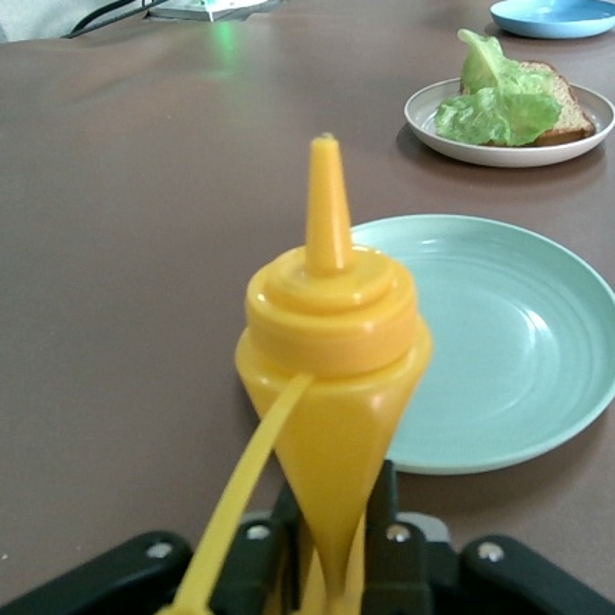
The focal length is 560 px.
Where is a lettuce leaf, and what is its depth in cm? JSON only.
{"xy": [508, 105], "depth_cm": 49.6}
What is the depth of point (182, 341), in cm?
32.7
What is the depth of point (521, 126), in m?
0.489
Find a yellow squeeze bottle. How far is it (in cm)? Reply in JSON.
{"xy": [336, 317], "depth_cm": 10.6}
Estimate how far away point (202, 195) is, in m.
0.472
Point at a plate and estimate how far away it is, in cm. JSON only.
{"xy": [529, 330], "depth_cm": 31.5}
